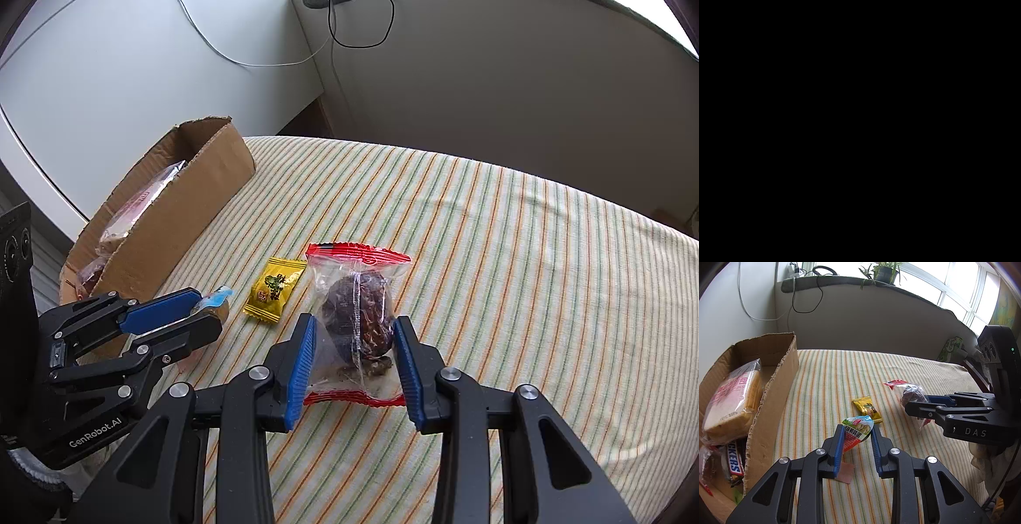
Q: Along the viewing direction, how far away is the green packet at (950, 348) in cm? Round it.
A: about 67 cm
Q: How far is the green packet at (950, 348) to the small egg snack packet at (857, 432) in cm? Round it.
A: about 95 cm
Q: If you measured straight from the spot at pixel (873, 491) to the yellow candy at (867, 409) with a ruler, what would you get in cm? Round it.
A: about 10 cm
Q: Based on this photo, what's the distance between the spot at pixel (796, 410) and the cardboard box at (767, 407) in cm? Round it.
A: about 6 cm
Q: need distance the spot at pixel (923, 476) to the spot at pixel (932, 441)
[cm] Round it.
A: about 11 cm
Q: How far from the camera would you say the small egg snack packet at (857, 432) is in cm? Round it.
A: about 11 cm
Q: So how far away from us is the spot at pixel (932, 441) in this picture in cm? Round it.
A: about 15 cm
